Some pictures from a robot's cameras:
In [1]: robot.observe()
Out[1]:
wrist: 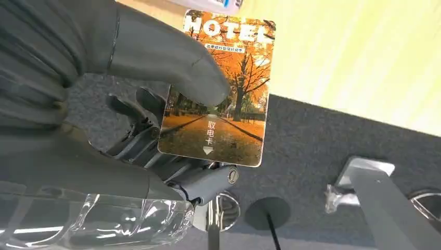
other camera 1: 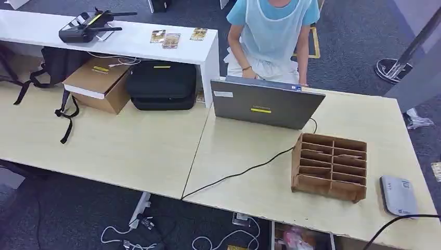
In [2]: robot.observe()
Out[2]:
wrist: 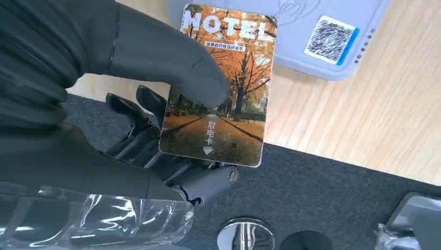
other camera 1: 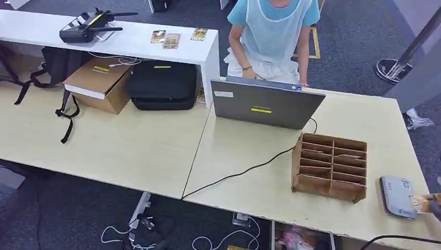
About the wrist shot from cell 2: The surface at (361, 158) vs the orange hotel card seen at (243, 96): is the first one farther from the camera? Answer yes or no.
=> yes
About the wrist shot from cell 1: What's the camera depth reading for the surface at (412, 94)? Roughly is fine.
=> 0.29 m
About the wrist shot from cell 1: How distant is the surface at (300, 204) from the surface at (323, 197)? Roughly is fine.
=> 0.14 m
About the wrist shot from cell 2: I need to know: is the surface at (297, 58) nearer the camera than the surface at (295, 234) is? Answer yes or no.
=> yes
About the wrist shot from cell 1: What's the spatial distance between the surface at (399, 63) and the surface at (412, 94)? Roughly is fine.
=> 0.05 m
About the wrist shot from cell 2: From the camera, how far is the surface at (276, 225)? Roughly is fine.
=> 1.12 m
